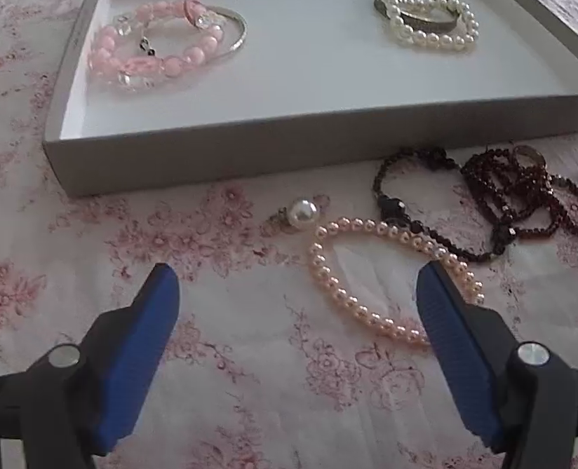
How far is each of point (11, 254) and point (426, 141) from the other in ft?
0.635

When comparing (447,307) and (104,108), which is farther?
(104,108)

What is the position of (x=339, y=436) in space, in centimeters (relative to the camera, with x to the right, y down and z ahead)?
(1.6, 6.7, 13.1)

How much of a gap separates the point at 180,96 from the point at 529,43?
264 mm

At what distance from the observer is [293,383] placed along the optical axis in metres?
0.141

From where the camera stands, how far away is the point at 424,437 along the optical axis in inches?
5.14

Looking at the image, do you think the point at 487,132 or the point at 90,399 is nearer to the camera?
the point at 90,399

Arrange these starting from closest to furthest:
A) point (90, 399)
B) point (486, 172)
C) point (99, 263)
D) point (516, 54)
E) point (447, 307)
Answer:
point (90, 399), point (447, 307), point (99, 263), point (486, 172), point (516, 54)

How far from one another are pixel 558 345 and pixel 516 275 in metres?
0.037

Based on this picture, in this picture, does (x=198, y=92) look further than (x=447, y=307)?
Yes

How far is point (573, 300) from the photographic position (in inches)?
6.27

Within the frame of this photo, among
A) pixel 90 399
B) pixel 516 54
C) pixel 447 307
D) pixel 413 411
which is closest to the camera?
pixel 90 399

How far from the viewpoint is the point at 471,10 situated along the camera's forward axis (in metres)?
0.295

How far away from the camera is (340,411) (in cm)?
13.6

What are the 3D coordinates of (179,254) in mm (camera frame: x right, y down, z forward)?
(-43, 9, 165)

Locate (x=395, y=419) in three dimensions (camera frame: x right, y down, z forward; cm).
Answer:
(3.5, 6.4, 13.4)

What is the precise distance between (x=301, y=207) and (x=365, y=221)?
27 millimetres

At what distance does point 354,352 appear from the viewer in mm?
148

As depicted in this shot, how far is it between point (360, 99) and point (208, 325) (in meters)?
0.143

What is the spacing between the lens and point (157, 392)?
135 mm

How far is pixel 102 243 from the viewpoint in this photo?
16.4 centimetres

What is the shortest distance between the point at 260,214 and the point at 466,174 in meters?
0.099

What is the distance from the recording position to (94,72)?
0.213 meters
